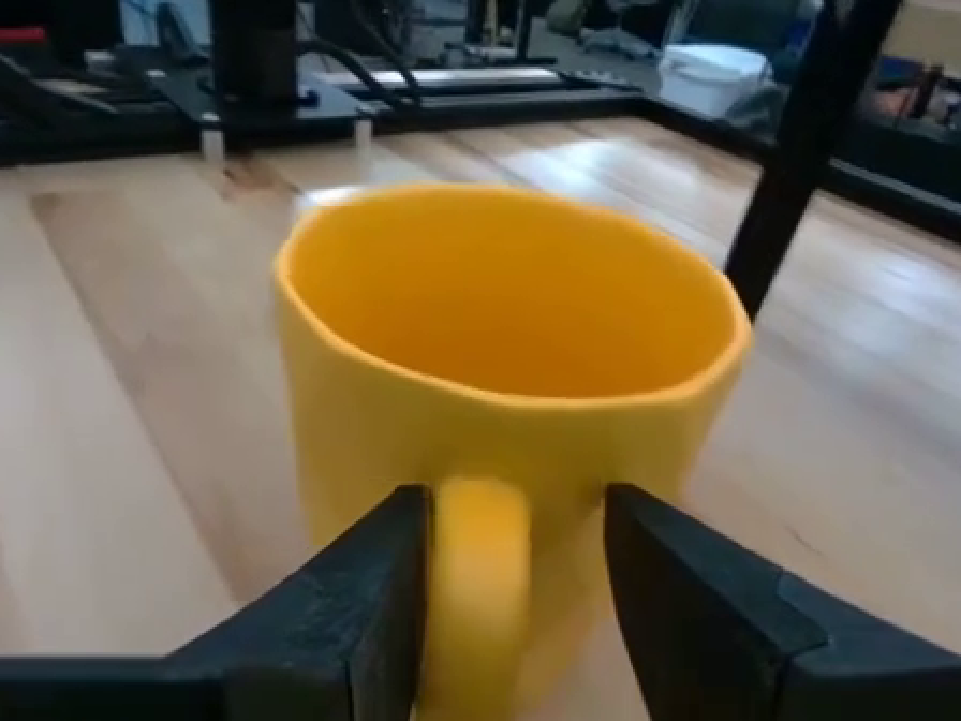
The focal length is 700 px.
Please estimate how far the mug at (513, 335) lies ahead of the gripper tips along its pointing axis.
A. 8 centimeters B. 5 centimeters

A

Does the extended centerline of the gripper come within 2 centimeters of the mug at (513, 335)?
A. No B. Yes

B

